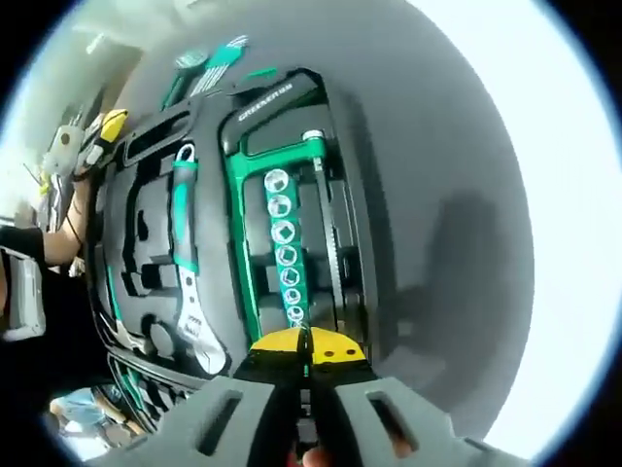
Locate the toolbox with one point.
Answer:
[146,229]

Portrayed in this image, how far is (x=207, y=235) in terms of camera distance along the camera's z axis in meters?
0.14

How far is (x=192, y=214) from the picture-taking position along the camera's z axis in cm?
14.3

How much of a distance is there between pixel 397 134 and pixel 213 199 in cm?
16.8

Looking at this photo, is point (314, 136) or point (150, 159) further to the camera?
point (150, 159)

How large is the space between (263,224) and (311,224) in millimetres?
33

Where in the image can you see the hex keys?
[209,63]

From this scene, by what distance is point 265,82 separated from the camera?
0.475 ft

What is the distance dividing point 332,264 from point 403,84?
210mm

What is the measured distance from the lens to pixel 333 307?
0.427 feet

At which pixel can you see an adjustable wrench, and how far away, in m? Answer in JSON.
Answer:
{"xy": [190, 292], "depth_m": 0.141}

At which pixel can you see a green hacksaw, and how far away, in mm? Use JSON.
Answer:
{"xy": [239, 184], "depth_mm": 145}

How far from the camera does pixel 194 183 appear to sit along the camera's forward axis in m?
0.14

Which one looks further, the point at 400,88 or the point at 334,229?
the point at 400,88

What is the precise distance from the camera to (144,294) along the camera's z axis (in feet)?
0.50

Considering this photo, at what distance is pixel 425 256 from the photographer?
149 mm

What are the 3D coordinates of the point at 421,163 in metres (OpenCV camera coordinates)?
(0.101, -0.062, 0.158)

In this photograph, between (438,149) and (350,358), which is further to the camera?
(438,149)

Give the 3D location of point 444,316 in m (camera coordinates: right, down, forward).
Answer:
(0.119, 0.074, 0.140)

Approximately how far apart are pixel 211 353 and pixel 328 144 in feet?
0.62

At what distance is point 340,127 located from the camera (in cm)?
13.3

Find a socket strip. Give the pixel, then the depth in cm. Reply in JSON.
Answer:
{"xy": [285, 243], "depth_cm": 13.2}
